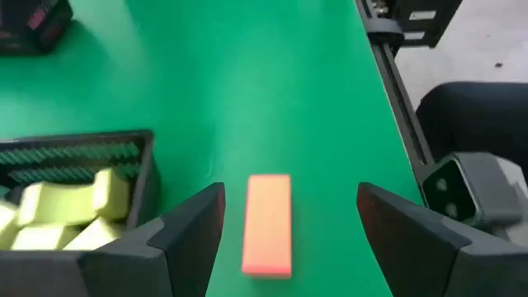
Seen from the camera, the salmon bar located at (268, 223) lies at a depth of 7 inches.
